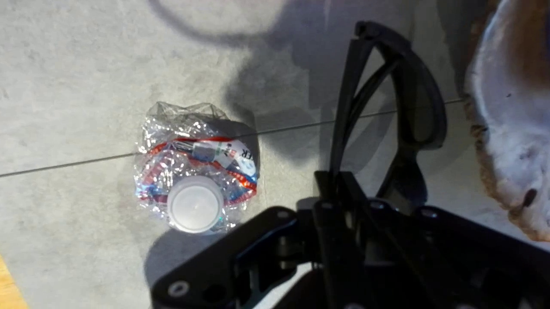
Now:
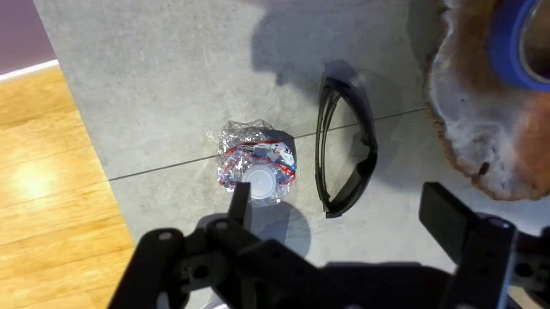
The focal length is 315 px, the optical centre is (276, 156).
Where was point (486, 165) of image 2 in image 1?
[533, 192]
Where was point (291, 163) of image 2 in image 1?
[251, 172]
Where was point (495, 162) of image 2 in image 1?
[543, 189]
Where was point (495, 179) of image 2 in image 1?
[540, 213]
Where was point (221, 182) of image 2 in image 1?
[139, 196]
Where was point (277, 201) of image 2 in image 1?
[228, 225]
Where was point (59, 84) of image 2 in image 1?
out of view
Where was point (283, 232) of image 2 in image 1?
hidden
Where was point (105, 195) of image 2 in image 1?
hidden
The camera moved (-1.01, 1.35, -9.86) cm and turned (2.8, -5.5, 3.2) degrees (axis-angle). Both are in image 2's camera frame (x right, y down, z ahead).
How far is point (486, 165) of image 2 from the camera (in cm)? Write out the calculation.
Match in image 1: (533, 192)
Lens distortion: small
With the camera's turn undone = (533, 192) rotated by (-2.8, 5.5, -3.2) degrees = (592, 195)
Disparity in x = 592 - 486 = 106 px
Pixels from centre = 592 - 276 = 316 px
Depth = (focal length × move right - pixels from centre × move ahead) / disparity = (315 × (-1.01) - 316 × (-9.86)) / 106 = (-318.15 - (-3115.76)) / 106 = 2797.61 / 106 = 26.4 cm
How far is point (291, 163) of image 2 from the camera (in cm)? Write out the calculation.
Match in image 1: (251, 172)
Lens distortion: small
With the camera's turn undone = (251, 172) rotated by (-2.8, 5.5, -3.2) degrees = (283, 188)
Disparity in y = 188 - 163 = 25 px
Pixels from centre = 188 - 156 = 32 px
Depth = (focal length × move down - pixels from centre × move ahead) / disparity = (315 × 1.35 - 32 × (-9.86)) / 25 = (425.25 - (-315.52)) / 25 = 740.77 / 25 = 29.6 cm
